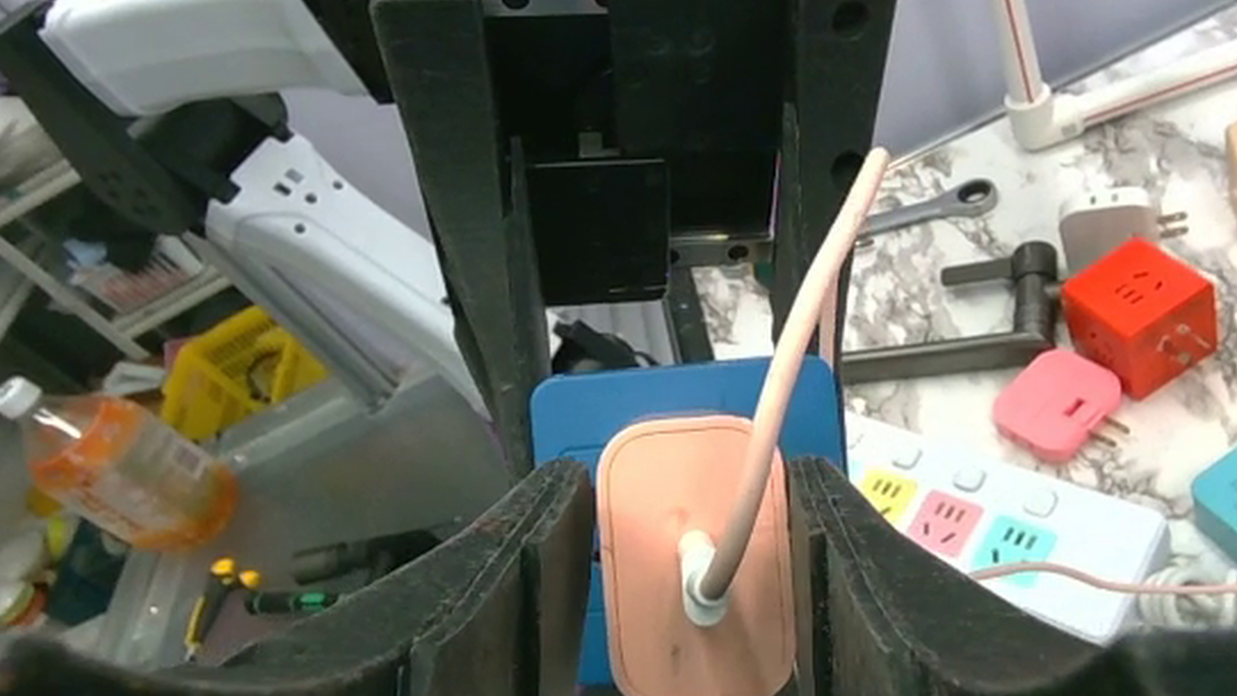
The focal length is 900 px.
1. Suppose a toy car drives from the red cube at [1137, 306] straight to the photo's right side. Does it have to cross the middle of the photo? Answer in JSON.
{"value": "no"}
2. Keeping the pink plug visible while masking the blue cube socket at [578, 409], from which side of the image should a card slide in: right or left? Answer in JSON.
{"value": "left"}
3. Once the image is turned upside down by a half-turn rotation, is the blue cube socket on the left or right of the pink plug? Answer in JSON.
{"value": "right"}
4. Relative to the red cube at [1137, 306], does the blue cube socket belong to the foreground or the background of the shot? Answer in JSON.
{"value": "the foreground"}
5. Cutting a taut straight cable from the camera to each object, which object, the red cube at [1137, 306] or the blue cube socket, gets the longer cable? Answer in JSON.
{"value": "the red cube"}
